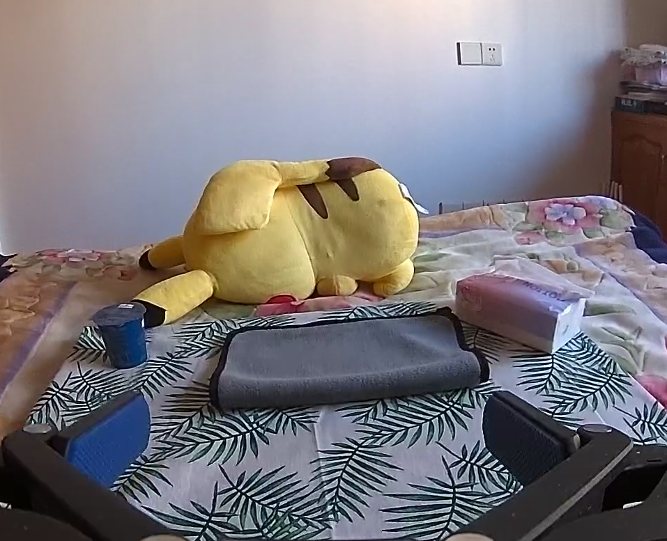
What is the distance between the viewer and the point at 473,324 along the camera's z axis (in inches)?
25.85

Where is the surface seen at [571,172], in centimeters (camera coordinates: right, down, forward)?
(93.3, -38.5, 185.6)

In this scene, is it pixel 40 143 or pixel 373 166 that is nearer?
pixel 373 166

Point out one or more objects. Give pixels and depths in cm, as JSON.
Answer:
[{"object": "folded towel", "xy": [347, 372], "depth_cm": 53.2}, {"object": "leaf-print cloth", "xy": [316, 463], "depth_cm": 42.6}, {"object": "bed", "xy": [657, 282], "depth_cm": 77.7}]

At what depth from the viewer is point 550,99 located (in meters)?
1.754

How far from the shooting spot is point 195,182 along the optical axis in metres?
1.758

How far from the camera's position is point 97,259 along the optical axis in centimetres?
100.1

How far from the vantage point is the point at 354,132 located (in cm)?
175.3

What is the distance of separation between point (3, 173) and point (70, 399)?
1.569 m

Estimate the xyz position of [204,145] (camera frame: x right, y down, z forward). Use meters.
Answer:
(-0.442, -0.433, 1.716)

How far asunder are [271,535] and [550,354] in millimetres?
391

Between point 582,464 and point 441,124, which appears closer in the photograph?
point 582,464

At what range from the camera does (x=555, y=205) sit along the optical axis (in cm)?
112.0

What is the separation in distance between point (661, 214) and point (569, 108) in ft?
1.734

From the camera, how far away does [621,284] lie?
78.1 cm

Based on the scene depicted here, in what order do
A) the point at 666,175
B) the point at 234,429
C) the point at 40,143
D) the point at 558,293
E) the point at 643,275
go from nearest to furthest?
the point at 234,429
the point at 558,293
the point at 643,275
the point at 666,175
the point at 40,143

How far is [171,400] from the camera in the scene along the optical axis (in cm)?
52.7

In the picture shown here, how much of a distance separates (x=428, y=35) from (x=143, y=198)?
1.157 metres
